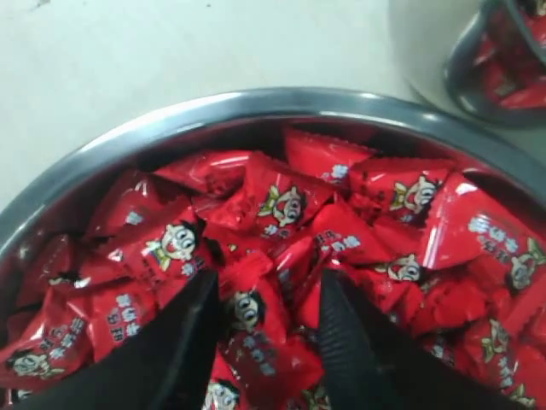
Looking at this frame, should the TCP go left to align with the steel bowl at [129, 131]? (yes/no) -> Yes.
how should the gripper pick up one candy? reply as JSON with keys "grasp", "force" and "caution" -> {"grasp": "close the fingers on the candy's body from above", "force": "light", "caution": "neighbouring candies are packed close, so avoid pinching two at once"}
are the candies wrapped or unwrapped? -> They're all still wrapped.
Compute the distance along the gripper's forward axis from the finger tips to the steel bowl at [129, 131]. [inches] Tell me briefly. -> Approx. 0.5 inches.
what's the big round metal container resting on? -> It's sitting on a pale, light-colored surface.
